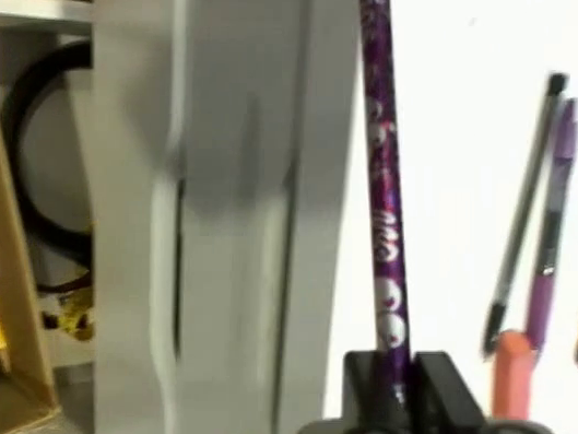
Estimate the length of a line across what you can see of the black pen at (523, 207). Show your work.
True size ~ 14.4 cm
Endpoints: (484, 356), (559, 74)
Size in the image = sqrt((559 - 484)**2 + (356 - 74)**2) = 292 px
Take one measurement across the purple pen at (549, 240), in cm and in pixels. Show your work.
True size ~ 13.0 cm
Endpoints: (533, 348), (571, 99)
Size in the image = sqrt((571 - 533)**2 + (348 - 99)**2) = 252 px
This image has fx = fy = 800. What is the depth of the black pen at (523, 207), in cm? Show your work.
Depth = focal length * true size / size in the image = 800 * 14.4 / 292 = 39.5 cm
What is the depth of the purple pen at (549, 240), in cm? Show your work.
Depth = focal length * true size / size in the image = 800 * 13.0 / 252 = 41.3 cm
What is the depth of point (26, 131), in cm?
63.6
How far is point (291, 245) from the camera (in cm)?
38.2
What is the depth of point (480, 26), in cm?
35.5
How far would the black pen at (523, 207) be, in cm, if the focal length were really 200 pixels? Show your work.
Depth = focal length * true size / size in the image = 200 * 14.4 / 292 = 9.9 cm
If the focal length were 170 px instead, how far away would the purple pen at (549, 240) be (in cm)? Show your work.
Depth = focal length * true size / size in the image = 170 * 13.0 / 252 = 8.8 cm
